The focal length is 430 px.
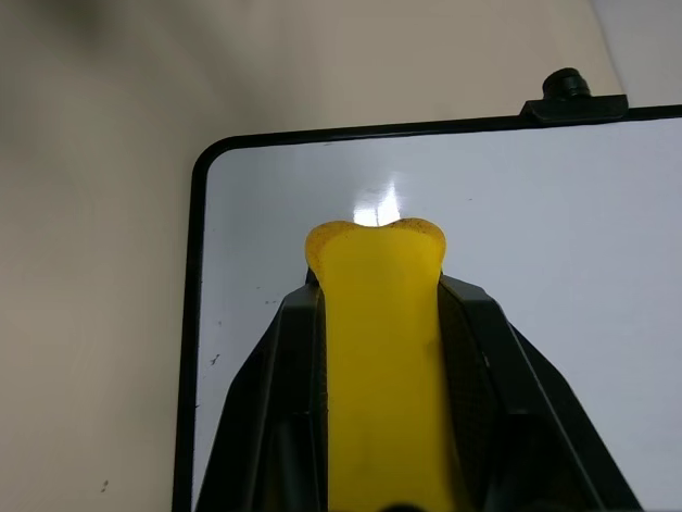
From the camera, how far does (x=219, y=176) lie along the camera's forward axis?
0.130m

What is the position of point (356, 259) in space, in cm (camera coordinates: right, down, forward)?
(0.4, 0.1, 9.8)

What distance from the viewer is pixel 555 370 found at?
67 mm

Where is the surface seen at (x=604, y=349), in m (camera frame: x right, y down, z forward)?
(0.069, 0.025, 0.112)

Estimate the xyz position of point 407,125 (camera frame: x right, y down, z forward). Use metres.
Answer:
(0.021, -0.042, 0.138)

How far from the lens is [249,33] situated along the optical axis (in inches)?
7.03

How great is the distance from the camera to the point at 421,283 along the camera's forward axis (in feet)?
0.314

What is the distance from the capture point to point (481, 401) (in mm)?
66

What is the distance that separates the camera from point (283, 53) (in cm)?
18.6

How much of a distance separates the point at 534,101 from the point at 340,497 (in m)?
0.127

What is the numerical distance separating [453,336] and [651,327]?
0.069 m

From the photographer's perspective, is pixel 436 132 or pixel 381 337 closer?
pixel 381 337

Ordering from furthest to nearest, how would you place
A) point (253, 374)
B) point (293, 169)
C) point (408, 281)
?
point (293, 169) > point (408, 281) > point (253, 374)

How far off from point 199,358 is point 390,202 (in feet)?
0.227

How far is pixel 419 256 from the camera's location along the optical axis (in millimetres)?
99

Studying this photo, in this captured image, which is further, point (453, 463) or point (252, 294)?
point (252, 294)

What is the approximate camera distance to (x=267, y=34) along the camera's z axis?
0.604ft

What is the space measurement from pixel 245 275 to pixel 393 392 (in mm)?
56

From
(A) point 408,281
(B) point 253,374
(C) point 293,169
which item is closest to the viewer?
(B) point 253,374

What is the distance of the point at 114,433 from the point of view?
105 mm

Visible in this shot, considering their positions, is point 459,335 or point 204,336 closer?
point 459,335

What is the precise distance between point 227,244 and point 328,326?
48mm

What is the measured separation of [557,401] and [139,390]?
0.097 metres
